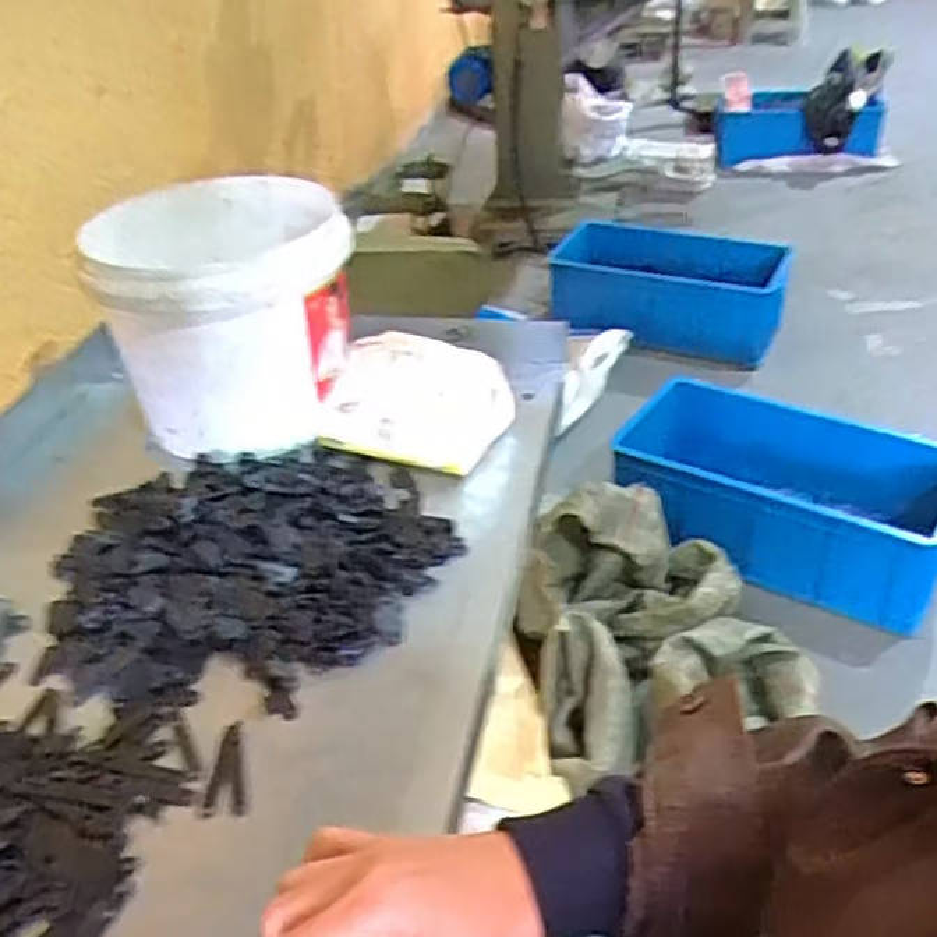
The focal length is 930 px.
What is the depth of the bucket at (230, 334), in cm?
70.0
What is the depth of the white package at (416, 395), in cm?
65.9
